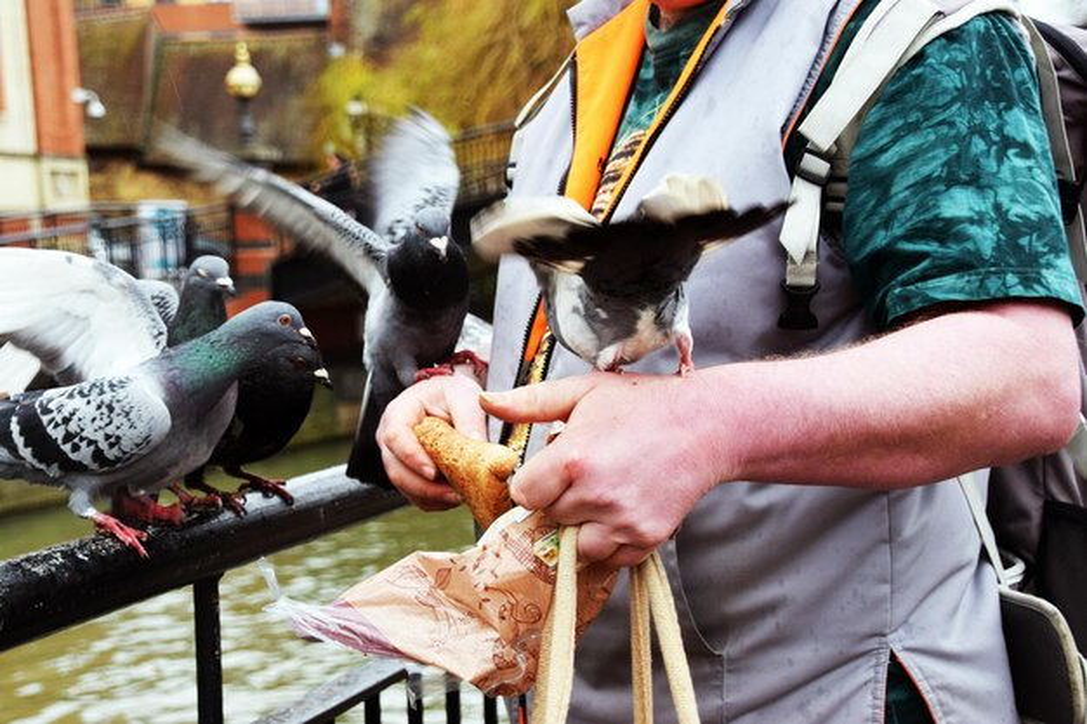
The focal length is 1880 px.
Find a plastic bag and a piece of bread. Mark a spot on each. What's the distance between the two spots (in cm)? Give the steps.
Plastic bag: at (461, 605), depth ≈ 131.5 cm
Piece of bread: at (471, 467), depth ≈ 137.1 cm
Difference across the image ≈ 9.3 cm
Depth difference = 137.1 - 131.5 = 5.6 cm
Distance = √(difference across the image² + depth difference²) = √(9.3² + 5.6²) = 10.9 cm
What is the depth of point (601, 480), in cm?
120.5
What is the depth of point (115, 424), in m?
2.005
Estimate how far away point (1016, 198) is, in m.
1.273
